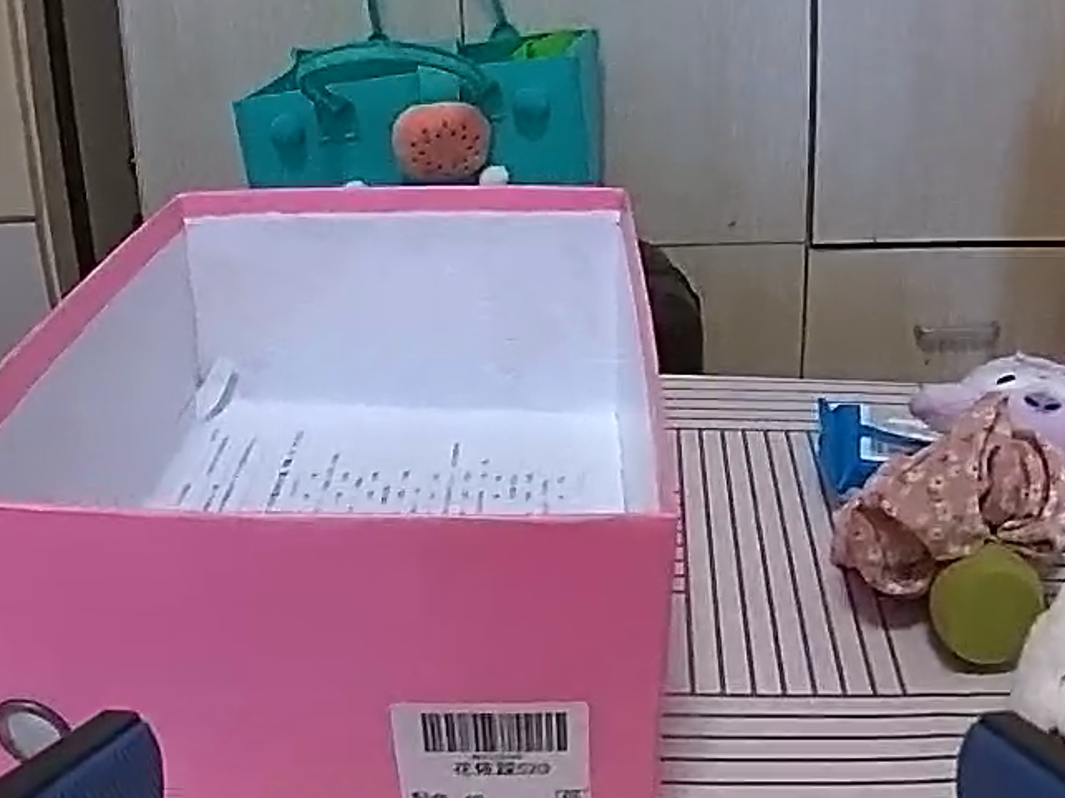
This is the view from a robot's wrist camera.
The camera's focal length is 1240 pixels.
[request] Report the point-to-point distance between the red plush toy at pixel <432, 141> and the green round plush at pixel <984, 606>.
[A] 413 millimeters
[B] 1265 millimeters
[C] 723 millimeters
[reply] [C]
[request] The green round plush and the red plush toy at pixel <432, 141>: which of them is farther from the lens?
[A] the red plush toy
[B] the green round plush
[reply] [A]
